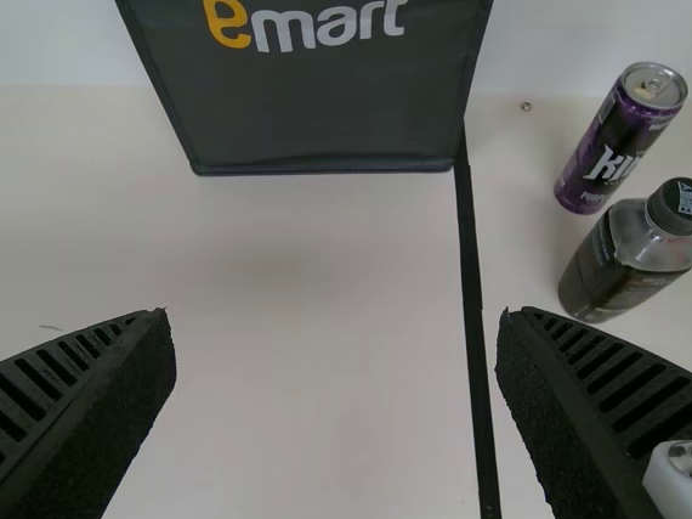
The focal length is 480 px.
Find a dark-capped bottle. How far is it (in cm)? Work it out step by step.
Location: (640, 246)
Endpoints: (610, 209), (662, 287)
Size in pixels = sqrt((662 - 610)^2 + (287 - 209)^2) = 94 px
Physical size ≈ 7.6 cm
Depth = focal length * physical size / size in pixels = 480 * 7.6 / 94 = 38.8 cm
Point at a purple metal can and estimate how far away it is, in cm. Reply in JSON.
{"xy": [642, 102], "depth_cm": 38.8}
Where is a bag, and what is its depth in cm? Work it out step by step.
Location: (270, 85)
Endpoints: (156, 87), (469, 87)
Size in pixels = 469 - 156 = 313 px
Physical size ≈ 28.2 cm
Depth = focal length * physical size / size in pixels = 480 * 28.2 / 313 = 43.2 cm
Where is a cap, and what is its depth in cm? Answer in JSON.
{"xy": [682, 206], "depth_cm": 32.8}
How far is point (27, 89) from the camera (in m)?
0.582
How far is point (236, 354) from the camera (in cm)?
44.5
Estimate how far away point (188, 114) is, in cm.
45.2
